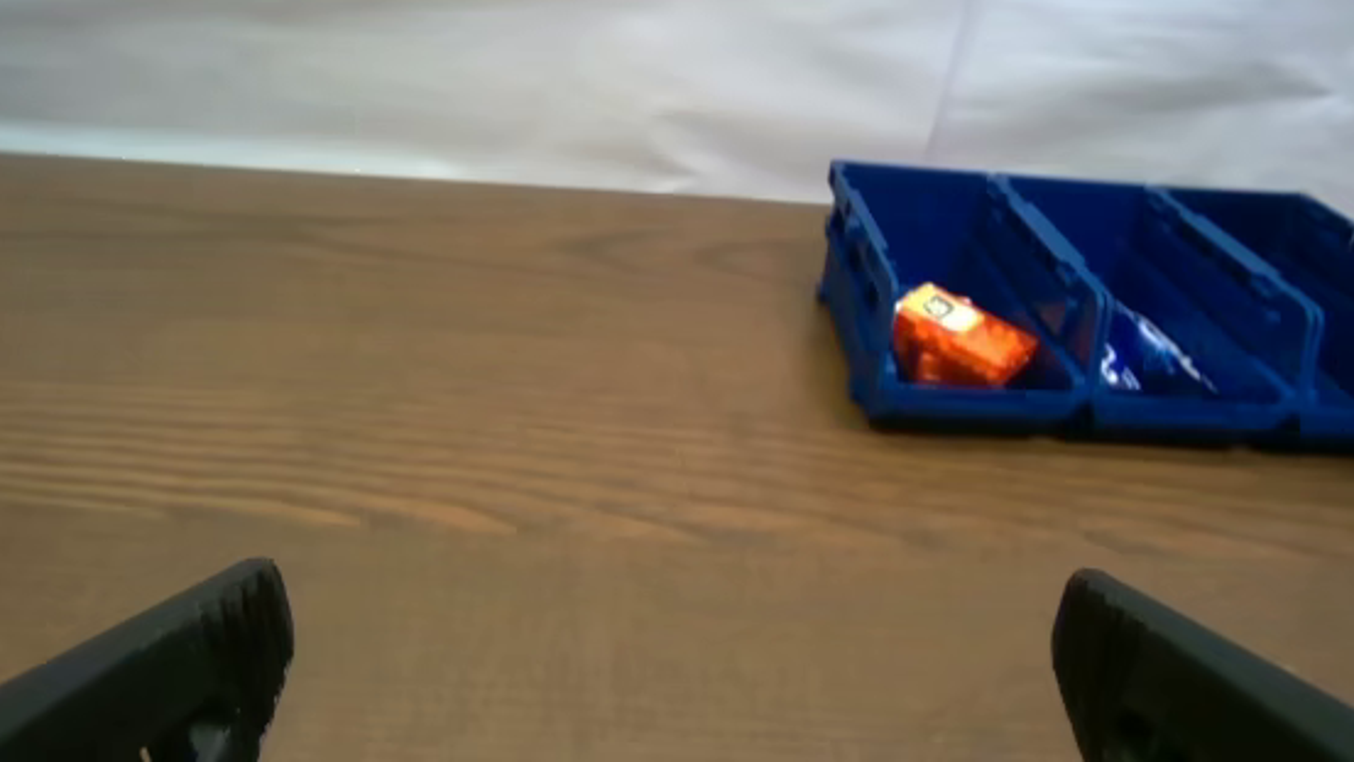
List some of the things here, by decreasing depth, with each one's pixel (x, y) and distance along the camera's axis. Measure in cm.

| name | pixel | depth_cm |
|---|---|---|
| blue plastic bin | [890, 229] | 47.8 |
| blue silver snack packet | [1139, 356] | 40.2 |
| blue plastic bin | [1240, 322] | 39.1 |
| orange snack packet | [938, 336] | 38.7 |

